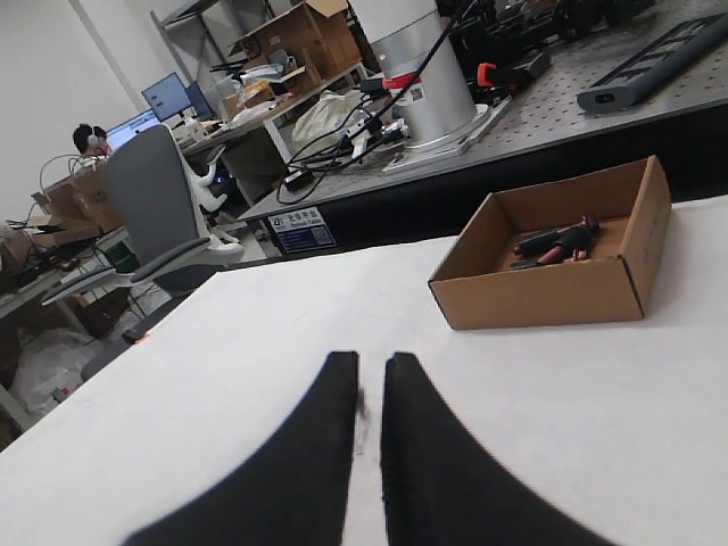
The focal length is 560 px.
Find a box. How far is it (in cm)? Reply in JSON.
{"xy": [546, 296], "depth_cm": 39.4}
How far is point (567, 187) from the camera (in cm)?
49.5
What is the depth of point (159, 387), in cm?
64.1
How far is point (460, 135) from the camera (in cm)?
68.9
